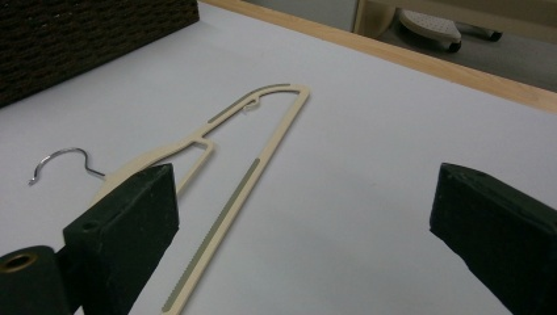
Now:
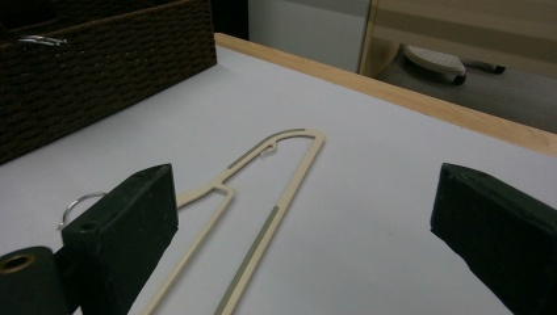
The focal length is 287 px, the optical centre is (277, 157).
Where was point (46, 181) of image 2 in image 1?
[16, 138]
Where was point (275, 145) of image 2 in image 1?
[258, 99]
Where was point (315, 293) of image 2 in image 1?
[295, 240]
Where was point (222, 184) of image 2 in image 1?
[202, 138]
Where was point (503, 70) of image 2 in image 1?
[500, 36]
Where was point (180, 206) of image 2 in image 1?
[158, 160]
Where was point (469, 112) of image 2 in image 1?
[460, 68]
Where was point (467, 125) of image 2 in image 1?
[457, 81]
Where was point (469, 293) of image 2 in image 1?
hidden
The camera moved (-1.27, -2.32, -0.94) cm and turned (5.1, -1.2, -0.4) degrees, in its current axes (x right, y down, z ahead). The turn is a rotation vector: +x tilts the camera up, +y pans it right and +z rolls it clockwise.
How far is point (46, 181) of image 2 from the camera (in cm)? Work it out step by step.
Match in image 1: (16, 138)
Lens distortion: small
Corrected for the turn = (16, 138) rotated by (-5.1, 1.2, 0.4) degrees = (27, 162)
Shift in x = 27 - 46 = -19 px
Pixels from centre = 27 - 277 = -250 px
Depth = (focal length × move right - pixels from centre × move ahead) / shift = (287 × (-1.27) - (-250) × (-0.94)) / (-19) = (-364.49 - 235) / (-19) = -599.49 / (-19) = 31.6 cm
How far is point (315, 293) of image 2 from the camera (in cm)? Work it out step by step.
Match in image 1: (295, 240)
Lens distortion: small
Corrected for the turn = (295, 240) rotated by (-5.1, 1.2, 0.4) degrees = (301, 269)
Shift in y = 269 - 293 = -24 px
Pixels from centre = 269 - 157 = 112 px
Depth = (focal length × move down - pixels from centre × move ahead) / shift = (287 × (-2.32) - 112 × (-0.94)) / (-24) = (-665.84 - (-105.28)) / (-24) = -560.56 / (-24) = 23.4 cm
